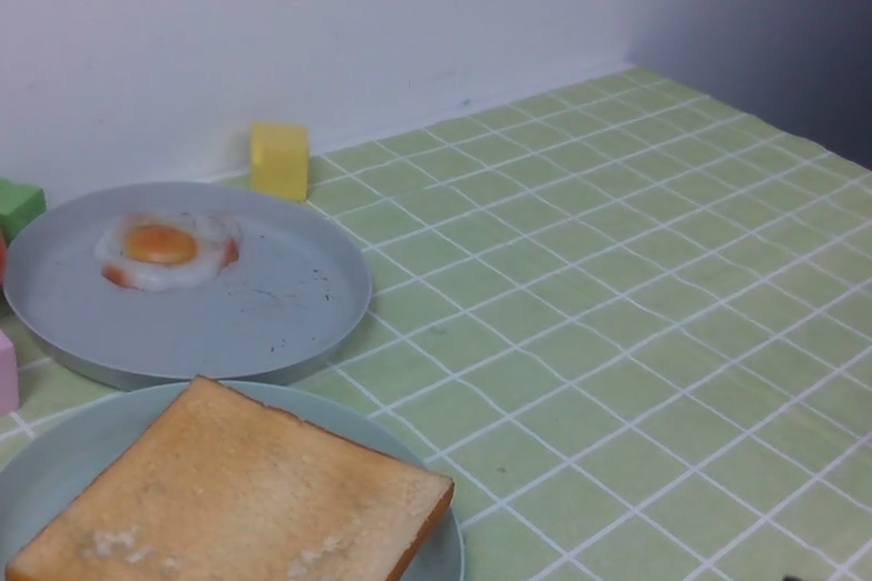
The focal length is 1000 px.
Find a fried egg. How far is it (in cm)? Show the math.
Location: (161, 251)
Opposite edges: (94, 255), (238, 249)
Size in pixels = √((238 - 94)² + (255 - 249)²) = 144 px
Real size ≈ 8.3 cm
Depth = focal length × real size / size in pixels = 1000 × 8.3 / 144 = 57.6 cm
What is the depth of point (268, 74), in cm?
67.5
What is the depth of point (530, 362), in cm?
57.7
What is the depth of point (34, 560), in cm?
34.9
